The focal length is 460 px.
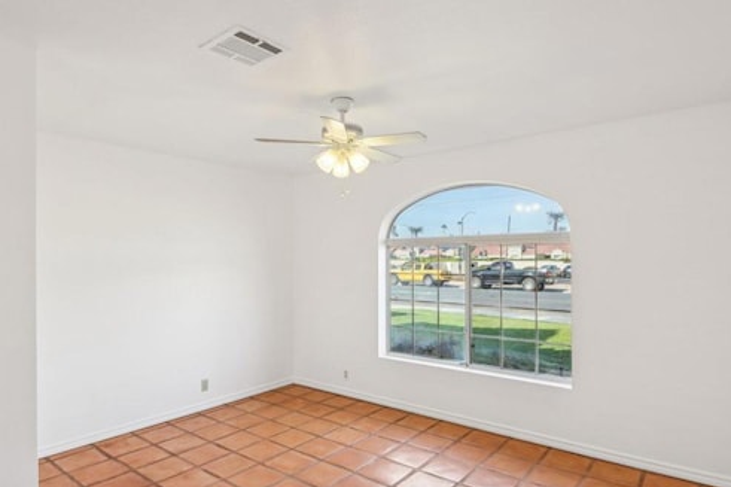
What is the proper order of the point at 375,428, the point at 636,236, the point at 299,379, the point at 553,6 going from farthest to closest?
the point at 299,379, the point at 375,428, the point at 636,236, the point at 553,6

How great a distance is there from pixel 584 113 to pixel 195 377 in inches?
169

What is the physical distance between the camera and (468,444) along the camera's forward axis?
12.7 ft

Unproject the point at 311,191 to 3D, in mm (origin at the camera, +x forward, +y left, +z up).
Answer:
(5612, 661, 633)

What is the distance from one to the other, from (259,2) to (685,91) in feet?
8.83

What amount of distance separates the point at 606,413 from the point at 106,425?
422cm

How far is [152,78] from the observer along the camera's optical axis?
2681mm

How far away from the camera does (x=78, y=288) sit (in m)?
3.86

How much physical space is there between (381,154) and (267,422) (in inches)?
110

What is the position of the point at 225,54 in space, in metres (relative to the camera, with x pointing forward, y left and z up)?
(2.38, 0.73, 0.98)

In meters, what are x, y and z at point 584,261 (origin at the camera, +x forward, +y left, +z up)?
(3.74, -1.77, -0.15)

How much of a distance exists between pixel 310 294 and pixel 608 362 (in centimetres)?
329

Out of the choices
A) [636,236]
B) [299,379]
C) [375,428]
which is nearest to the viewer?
[636,236]

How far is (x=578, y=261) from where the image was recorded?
377 cm

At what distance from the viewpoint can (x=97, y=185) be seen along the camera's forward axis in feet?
13.1

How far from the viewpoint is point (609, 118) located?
3524 millimetres

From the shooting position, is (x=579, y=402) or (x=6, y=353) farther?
(x=579, y=402)

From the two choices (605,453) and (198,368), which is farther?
(198,368)

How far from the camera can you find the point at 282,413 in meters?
4.63

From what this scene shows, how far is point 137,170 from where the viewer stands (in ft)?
14.0

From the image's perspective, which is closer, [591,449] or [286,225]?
[591,449]

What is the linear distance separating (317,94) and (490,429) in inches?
128

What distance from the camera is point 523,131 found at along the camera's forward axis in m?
3.89
